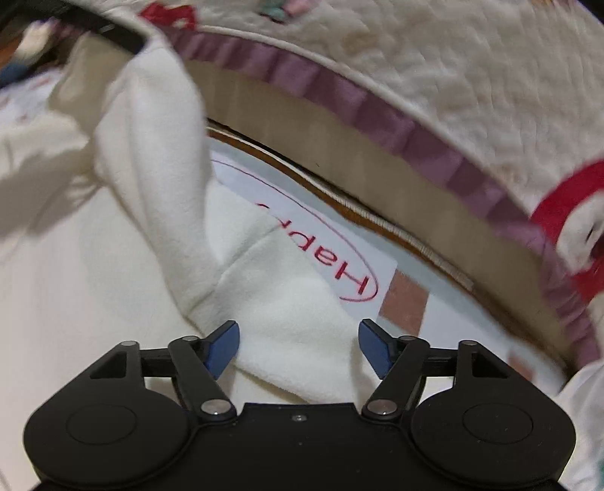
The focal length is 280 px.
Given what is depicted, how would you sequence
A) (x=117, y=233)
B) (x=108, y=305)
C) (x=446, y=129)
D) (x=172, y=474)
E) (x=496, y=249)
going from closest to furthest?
(x=172, y=474) < (x=108, y=305) < (x=117, y=233) < (x=446, y=129) < (x=496, y=249)

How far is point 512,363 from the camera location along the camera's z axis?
0.859 feet

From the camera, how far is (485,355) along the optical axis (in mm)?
75

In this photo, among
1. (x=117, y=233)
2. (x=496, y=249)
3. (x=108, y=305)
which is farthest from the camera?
(x=496, y=249)

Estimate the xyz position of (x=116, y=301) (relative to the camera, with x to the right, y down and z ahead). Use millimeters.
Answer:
(-133, 30, 171)

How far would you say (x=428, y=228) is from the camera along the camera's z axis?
33.1 cm

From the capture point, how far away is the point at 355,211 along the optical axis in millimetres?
342

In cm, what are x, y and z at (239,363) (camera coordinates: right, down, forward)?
(-3.6, 6.4, 16.2)

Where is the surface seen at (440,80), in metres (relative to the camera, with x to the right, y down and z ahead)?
(0.149, -0.189, 0.219)

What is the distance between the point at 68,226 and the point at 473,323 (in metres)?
0.45

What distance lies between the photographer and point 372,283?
274mm

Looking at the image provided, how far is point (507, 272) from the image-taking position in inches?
11.59

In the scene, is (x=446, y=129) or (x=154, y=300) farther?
(x=446, y=129)

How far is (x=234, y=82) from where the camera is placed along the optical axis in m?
0.34

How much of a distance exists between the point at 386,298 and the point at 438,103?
216 mm

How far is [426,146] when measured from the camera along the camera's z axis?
26.9 centimetres

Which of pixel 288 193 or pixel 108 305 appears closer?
pixel 108 305

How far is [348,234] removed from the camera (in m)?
0.31

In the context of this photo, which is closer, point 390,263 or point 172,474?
point 172,474

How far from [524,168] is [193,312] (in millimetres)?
345

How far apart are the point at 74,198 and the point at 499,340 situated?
516 millimetres

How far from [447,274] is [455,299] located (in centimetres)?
3.9

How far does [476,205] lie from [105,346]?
37.7cm
